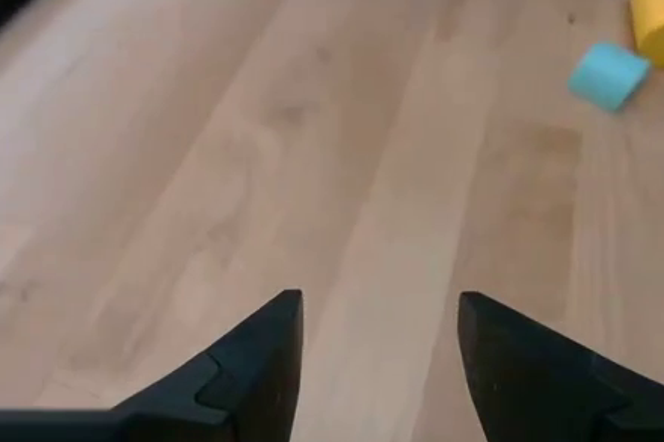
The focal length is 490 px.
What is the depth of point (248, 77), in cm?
27.5
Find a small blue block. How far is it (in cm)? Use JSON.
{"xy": [608, 74], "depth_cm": 25.1}
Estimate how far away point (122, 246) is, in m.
0.219
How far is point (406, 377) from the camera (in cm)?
18.6
